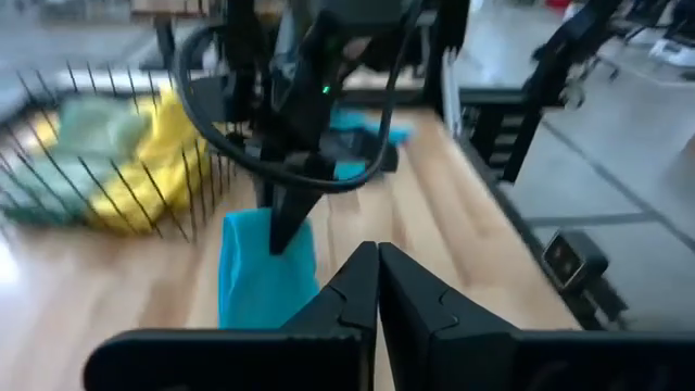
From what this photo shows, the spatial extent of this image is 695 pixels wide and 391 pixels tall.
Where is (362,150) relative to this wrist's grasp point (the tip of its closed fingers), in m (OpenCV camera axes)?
(-0.001, -0.056, 0.158)

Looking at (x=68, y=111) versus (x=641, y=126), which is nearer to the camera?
(x=68, y=111)

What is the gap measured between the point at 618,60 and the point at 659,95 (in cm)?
124.5

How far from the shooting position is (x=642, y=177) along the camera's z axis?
2273 mm

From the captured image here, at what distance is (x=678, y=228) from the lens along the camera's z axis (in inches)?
73.31

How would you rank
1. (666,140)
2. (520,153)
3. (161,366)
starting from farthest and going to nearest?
1. (666,140)
2. (520,153)
3. (161,366)

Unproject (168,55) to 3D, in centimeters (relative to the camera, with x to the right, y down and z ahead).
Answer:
(-85.7, -67.5, 164.8)

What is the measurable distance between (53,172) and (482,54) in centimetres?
384.9

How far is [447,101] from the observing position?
0.645 metres

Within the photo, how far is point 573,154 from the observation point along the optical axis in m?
2.485

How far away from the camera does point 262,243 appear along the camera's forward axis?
0.238m

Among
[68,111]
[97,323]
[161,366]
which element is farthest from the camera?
[68,111]

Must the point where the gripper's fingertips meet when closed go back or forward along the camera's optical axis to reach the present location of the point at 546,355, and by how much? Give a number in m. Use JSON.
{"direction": "back", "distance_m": 0.075}

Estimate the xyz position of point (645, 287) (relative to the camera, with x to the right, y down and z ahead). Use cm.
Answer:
(129.6, 38.8, 152.5)

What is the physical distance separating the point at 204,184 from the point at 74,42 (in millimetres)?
4490

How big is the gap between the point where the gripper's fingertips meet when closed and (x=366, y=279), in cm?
3.3

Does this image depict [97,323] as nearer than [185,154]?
Yes

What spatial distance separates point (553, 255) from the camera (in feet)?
1.196

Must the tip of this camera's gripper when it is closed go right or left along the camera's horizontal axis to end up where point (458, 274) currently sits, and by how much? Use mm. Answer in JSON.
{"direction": "right", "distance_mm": 106}

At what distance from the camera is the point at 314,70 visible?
224 millimetres

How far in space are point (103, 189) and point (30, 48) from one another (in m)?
4.450

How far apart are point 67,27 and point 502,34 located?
526.7 centimetres

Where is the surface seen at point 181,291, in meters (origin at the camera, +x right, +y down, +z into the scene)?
(-0.166, 0.091, 0.344)

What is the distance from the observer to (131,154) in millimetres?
455

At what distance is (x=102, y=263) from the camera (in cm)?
36.7

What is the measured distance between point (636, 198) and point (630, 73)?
2.954m

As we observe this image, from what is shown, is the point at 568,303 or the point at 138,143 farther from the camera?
the point at 138,143
